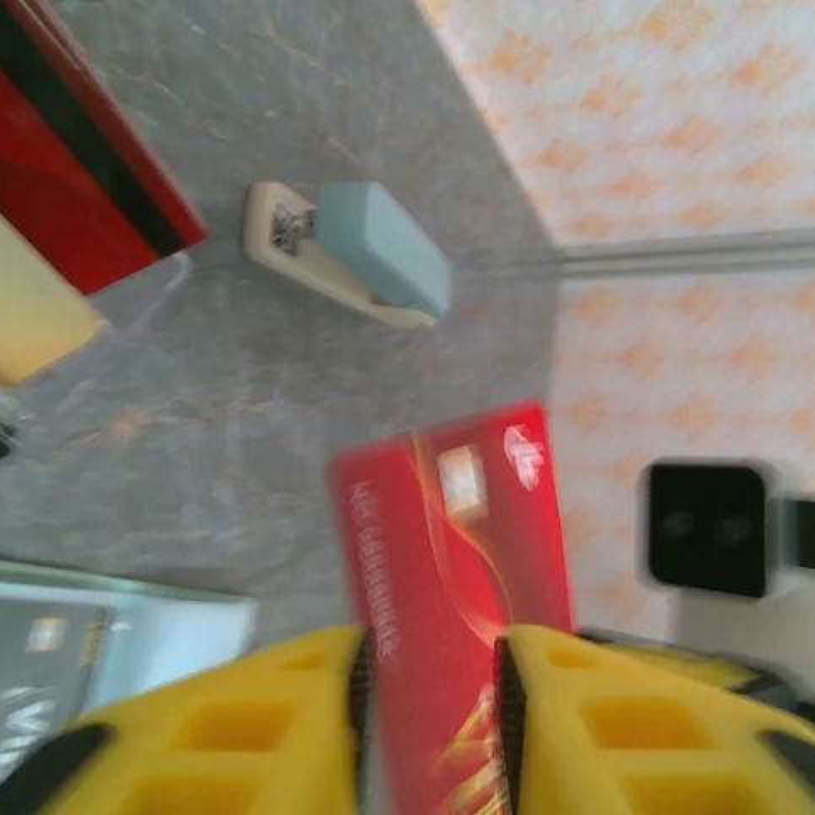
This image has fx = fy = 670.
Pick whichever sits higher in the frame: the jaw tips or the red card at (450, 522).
In the frame, the red card at (450, 522) appears higher than the jaw tips.
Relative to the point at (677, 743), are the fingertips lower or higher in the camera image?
The fingertips are higher in the camera image.
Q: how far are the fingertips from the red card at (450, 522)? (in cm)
It's 2.5 cm.
